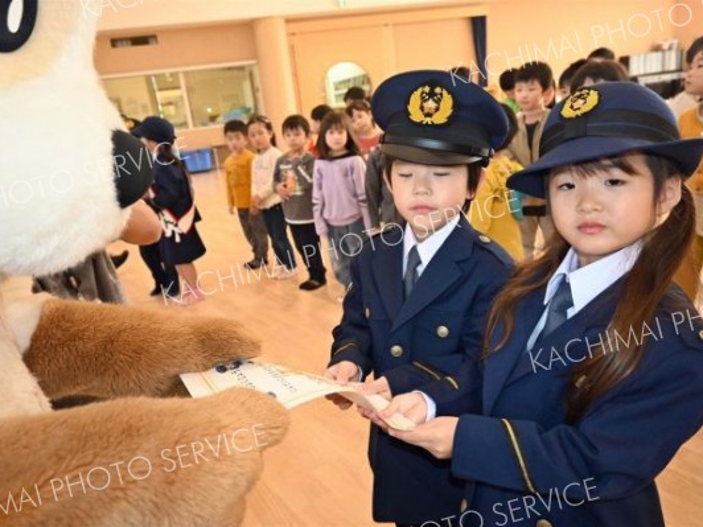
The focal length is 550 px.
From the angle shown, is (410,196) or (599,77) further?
(599,77)

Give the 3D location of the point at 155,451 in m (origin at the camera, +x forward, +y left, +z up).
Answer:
(0.65, 0.23, -0.22)

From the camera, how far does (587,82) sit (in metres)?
2.57

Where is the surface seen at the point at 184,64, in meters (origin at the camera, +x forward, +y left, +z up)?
(11.23, 3.44, 4.11)

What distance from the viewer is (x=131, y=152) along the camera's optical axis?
0.72 meters

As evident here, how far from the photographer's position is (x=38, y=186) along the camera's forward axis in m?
0.63

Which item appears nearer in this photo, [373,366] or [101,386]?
[101,386]

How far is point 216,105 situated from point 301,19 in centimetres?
289

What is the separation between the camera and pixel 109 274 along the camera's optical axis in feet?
5.23

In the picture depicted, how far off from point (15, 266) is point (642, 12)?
16.3 meters

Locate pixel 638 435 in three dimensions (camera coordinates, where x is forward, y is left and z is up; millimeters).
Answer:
(813, -426, -255)

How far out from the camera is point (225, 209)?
7.98 metres

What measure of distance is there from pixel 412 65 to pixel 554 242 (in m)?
12.2

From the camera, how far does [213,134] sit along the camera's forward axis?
12438mm

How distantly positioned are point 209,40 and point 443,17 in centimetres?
509

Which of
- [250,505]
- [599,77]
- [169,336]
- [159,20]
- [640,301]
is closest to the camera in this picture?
[640,301]

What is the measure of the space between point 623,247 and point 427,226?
43 cm

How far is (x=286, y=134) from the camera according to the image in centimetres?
419

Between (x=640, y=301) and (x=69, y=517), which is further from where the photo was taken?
(x=640, y=301)

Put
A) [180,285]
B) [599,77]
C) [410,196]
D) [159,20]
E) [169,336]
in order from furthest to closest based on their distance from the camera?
[159,20] > [180,285] > [599,77] > [410,196] > [169,336]

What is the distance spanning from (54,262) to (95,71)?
290 mm

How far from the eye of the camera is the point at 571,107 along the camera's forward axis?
881 mm

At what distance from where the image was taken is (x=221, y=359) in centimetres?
101
